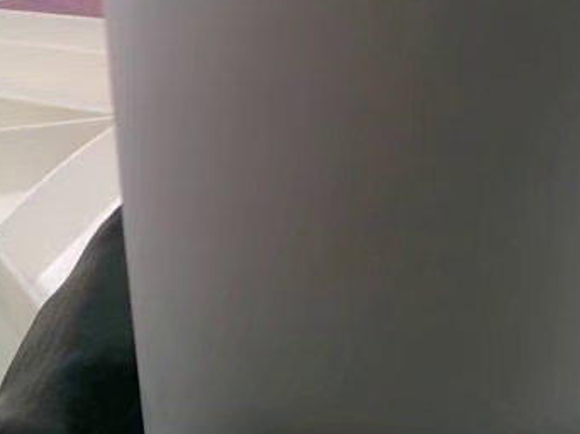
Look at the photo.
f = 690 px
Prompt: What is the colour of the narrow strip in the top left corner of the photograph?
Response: The strip is purple.

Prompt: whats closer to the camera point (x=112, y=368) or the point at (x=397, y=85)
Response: The point at (x=397, y=85) is closest.

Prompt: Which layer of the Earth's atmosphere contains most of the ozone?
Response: The stratosphere

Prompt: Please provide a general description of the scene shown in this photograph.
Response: A smooth, blurred grey surface fills most of the view and hides nearly everything behind it. Along the left side, pale angular shapes are visible, with a dark, rounded form below them and a strip of purple at the top.

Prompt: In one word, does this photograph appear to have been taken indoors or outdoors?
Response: Indoors

